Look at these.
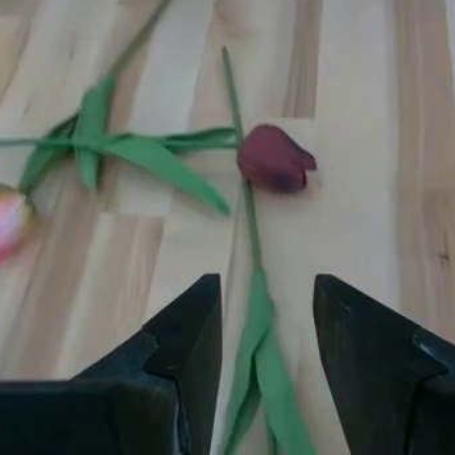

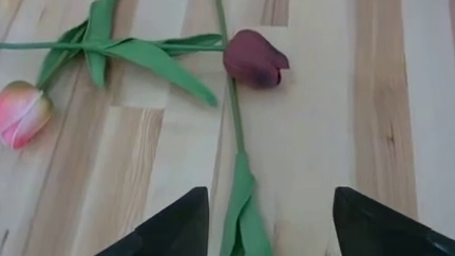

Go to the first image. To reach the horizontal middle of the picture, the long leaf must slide right.
